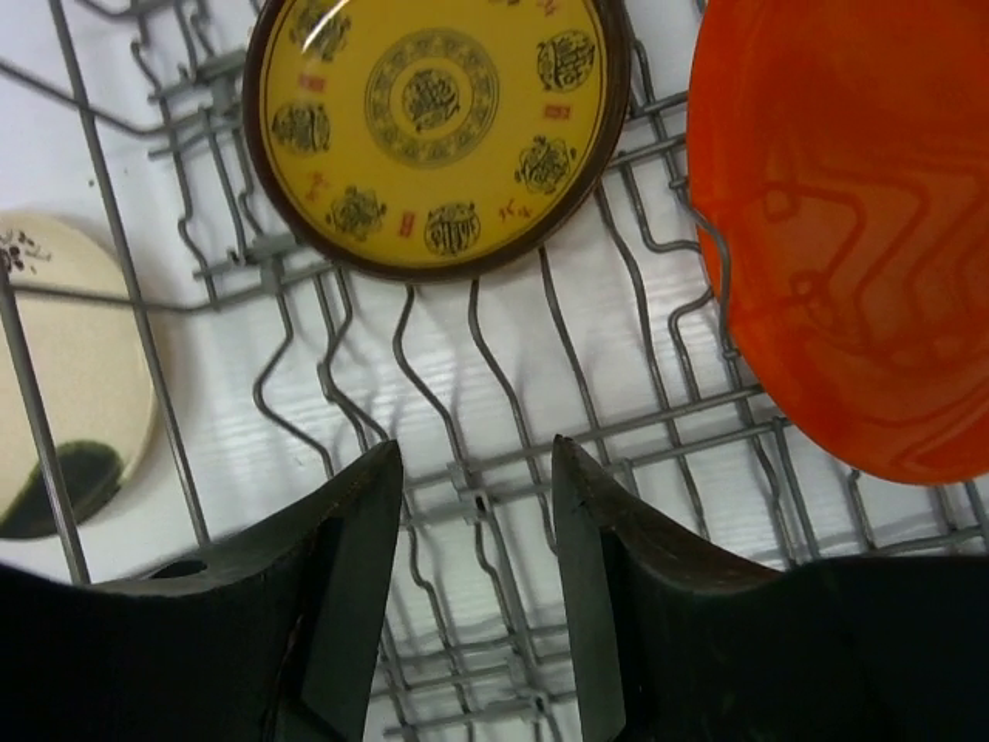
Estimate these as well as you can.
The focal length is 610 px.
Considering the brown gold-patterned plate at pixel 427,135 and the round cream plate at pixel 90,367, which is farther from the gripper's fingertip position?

The round cream plate.

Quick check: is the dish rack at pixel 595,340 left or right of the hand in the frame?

Right.

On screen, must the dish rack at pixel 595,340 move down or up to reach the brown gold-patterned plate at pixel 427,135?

Up.

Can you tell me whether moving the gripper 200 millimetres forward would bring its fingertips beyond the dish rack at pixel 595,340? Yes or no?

Yes.

